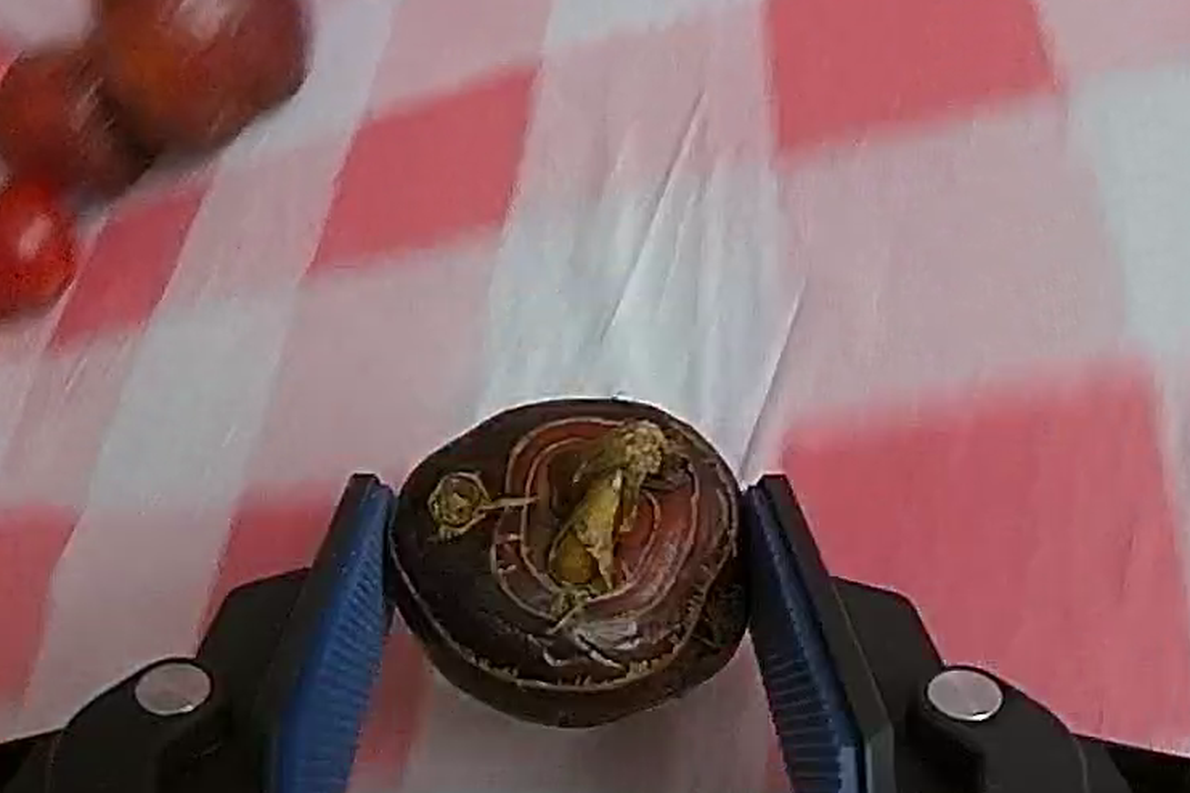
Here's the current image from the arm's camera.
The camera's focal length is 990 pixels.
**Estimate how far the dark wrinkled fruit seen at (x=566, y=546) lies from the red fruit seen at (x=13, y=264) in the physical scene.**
roughly 253 mm

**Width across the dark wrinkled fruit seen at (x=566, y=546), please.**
About 40 mm, judging by the image.

